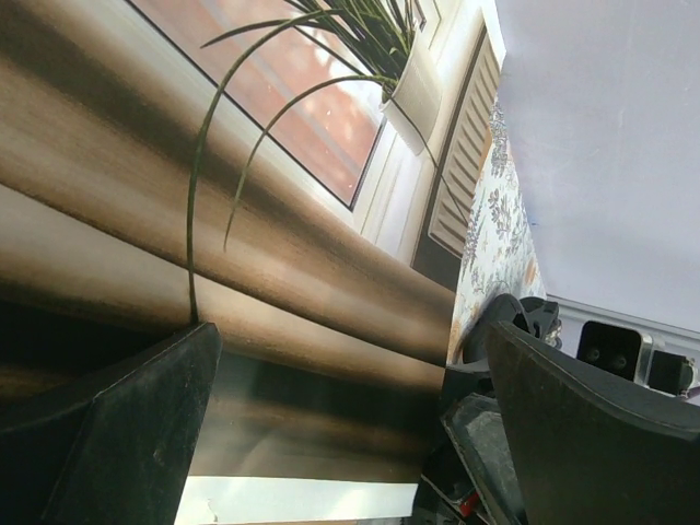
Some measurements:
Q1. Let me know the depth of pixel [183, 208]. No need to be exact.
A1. 0.13 m

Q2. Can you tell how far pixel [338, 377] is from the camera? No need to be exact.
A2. 0.23 m

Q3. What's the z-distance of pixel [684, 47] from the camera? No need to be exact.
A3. 0.26 m

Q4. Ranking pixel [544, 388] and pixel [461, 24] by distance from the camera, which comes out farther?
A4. pixel [461, 24]

